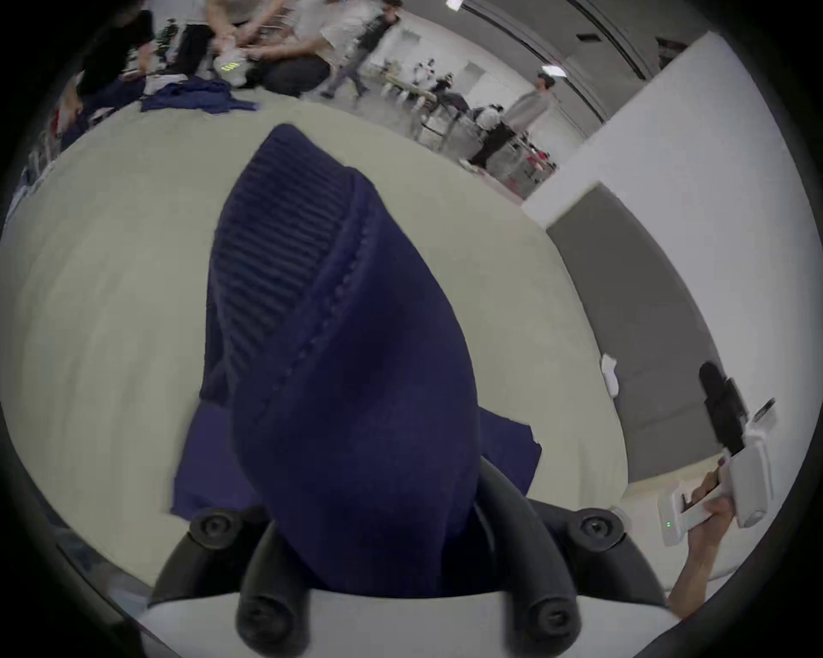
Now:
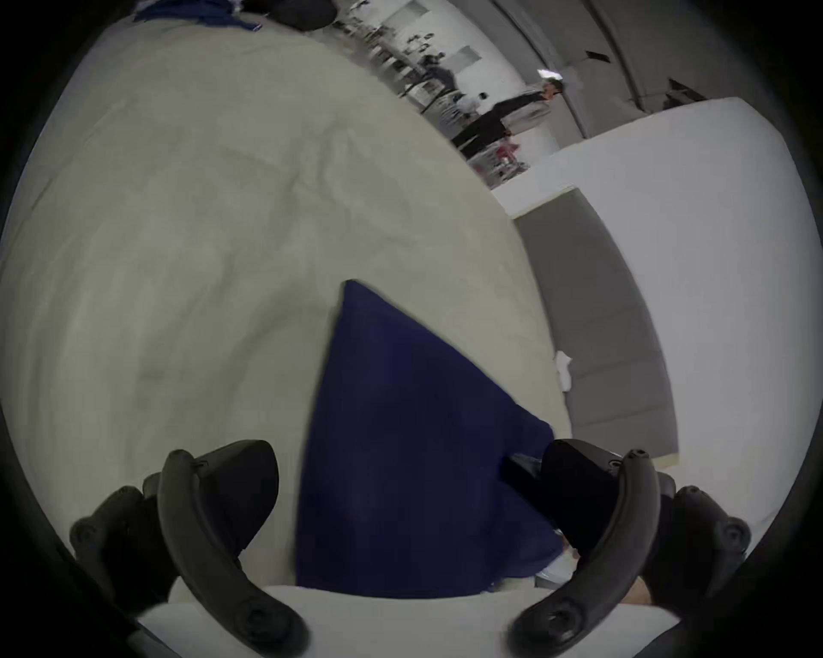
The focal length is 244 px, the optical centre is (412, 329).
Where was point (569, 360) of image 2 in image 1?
[614, 363]
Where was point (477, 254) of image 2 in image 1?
[490, 276]
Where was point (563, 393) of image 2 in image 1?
[613, 399]
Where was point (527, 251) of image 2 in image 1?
[563, 258]
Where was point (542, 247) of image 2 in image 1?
[576, 251]
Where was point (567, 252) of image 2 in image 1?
[600, 250]
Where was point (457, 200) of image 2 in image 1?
[467, 227]
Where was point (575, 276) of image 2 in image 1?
[611, 274]
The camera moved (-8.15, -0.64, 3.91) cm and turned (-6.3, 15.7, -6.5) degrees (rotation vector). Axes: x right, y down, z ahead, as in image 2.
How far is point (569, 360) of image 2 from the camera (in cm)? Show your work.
In image 1: (614, 363)
Lens distortion: too large to triangulate
Estimated depth ≈ 69.2 cm
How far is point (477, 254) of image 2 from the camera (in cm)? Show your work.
In image 1: (490, 276)
Lens distortion: small
With the camera's turn undone = (490, 276) rotated by (6.3, -15.7, 6.5) degrees = (429, 256)
Disparity in x = 429 − 477 = -48 px
Pixels from centre = 429 − 412 = 17 px
Depth = (focal length × move right − pixels from centre × move ahead) / disparity = (244 × (-8.15) − 17 × 3.91) / (-48) = (-1988.6 − 66.47) / (-48) = -2055.07 / (-48) = 42.8 cm
